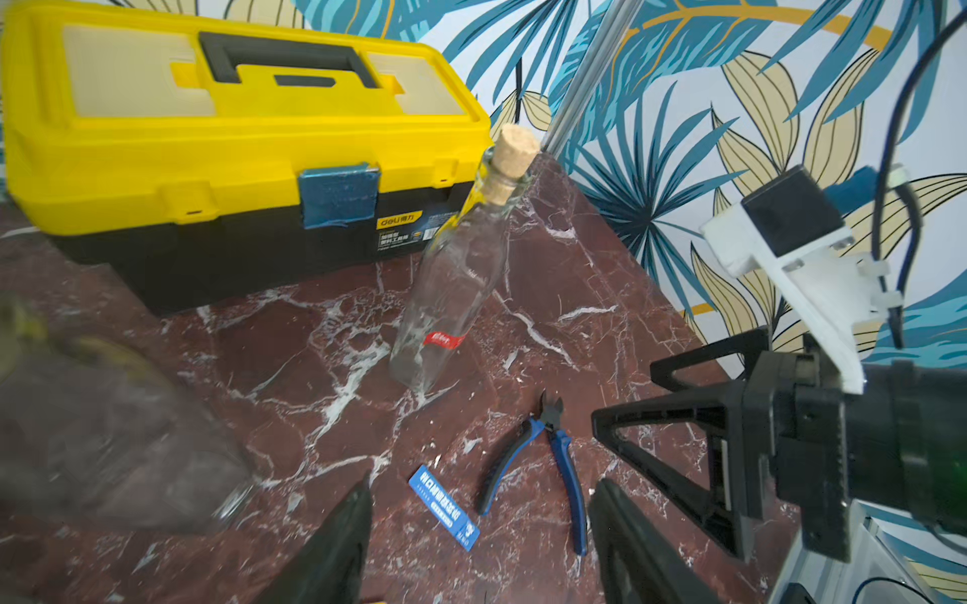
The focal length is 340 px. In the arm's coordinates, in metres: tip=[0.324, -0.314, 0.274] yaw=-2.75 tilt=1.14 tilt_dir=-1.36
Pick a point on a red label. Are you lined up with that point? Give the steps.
Red label: at (445, 340)
Going straight down, the gripper lands at: (369, 544)
Error right in the image ≈ 0.020 m
Error up in the image ≈ 0.125 m
Image right, in the arm's axes = (cos(yaw), sin(yaw)) = (cos(-2.75), sin(-2.75)) = (-0.924, -0.382)
Image up, in the arm's axes = (-sin(yaw), cos(yaw)) = (0.382, -0.924)
Move = error right * image right + error up * image up = 0.020 * (-0.924, -0.382) + 0.125 * (0.382, -0.924) = (0.029, -0.123) m
New position = tip + move = (0.324, -0.314) + (0.029, -0.123) = (0.353, -0.437) m
Distance to move = sqrt(0.029^2 + (-0.123)^2) = 0.126 m
Lined up (within 0.02 m)? 0.126 >= 0.02, so no
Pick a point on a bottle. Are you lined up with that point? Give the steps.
Bottle: at (451, 283)
Going straight down, the gripper lands at: (369, 544)
Error right in the image ≈ 0.007 m
Error up in the image ≈ 0.133 m
Image right, in the arm's axes = (cos(yaw), sin(yaw)) = (cos(-2.75), sin(-2.75)) = (-0.924, -0.382)
Image up, in the arm's axes = (-sin(yaw), cos(yaw)) = (0.382, -0.924)
Move = error right * image right + error up * image up = 0.007 * (-0.924, -0.382) + 0.133 * (0.382, -0.924) = (0.044, -0.126) m
New position = tip + move = (0.324, -0.314) + (0.044, -0.126) = (0.368, -0.440) m
Distance to move = sqrt(0.044^2 + (-0.126)^2) = 0.133 m
Lined up (within 0.02 m)? 0.133 >= 0.02, so no
